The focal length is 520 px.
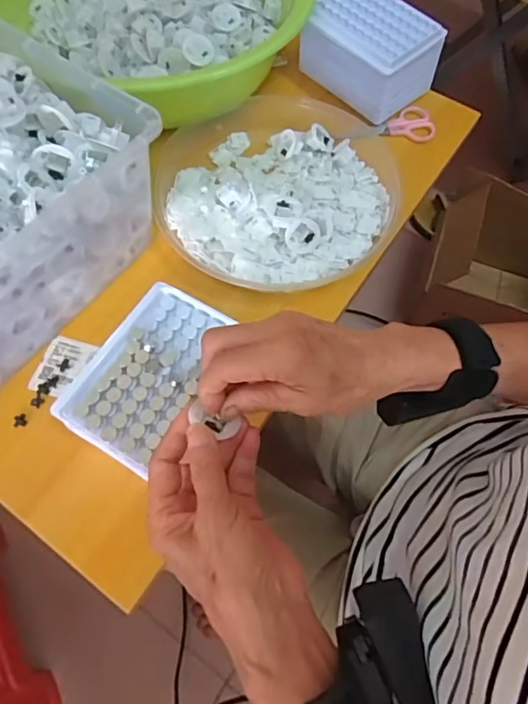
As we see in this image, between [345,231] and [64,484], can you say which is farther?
[345,231]

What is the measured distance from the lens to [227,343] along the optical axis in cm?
32.3

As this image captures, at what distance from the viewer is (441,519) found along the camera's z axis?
1.174ft

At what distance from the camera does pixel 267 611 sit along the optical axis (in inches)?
11.01

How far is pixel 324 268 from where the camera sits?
1.543 feet

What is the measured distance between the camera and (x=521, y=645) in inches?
8.84

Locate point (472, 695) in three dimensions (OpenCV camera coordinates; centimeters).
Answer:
(8.9, 14.2, 23.9)

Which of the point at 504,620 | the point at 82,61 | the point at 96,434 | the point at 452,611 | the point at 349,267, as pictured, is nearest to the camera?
the point at 504,620

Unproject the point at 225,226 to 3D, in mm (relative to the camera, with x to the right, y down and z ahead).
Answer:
(-35, -117, 470)

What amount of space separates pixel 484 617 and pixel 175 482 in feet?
0.585

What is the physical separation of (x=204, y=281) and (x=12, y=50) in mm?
258

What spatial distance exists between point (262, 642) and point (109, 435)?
18.1cm

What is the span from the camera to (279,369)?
0.999 feet

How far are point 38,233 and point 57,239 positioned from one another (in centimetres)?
1.8

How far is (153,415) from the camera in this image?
0.398m

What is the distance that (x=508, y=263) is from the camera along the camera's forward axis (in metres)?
1.009

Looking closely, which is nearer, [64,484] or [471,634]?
[471,634]

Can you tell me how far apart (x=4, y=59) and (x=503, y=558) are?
19.25 inches

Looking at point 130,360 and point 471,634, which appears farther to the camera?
point 130,360

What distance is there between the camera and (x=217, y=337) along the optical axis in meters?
0.329

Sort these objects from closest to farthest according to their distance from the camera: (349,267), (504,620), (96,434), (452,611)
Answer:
1. (504,620)
2. (452,611)
3. (96,434)
4. (349,267)

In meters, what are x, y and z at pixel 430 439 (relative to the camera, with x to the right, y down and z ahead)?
(0.147, 0.073, 0.465)

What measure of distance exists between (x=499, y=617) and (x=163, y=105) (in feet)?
1.642
